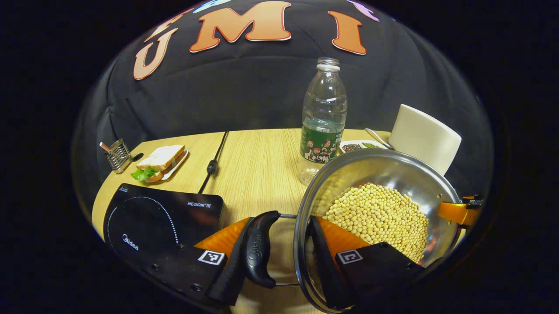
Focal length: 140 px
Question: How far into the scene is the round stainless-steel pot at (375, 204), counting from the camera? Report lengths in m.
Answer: 0.168 m

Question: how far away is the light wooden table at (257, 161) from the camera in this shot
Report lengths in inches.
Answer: 11.6 in

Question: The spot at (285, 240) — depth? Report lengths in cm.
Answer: 15.4 cm

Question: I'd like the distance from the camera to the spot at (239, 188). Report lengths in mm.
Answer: 230 mm

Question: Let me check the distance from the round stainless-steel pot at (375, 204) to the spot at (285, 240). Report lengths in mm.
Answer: 150 mm

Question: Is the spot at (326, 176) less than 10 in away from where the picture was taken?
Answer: yes

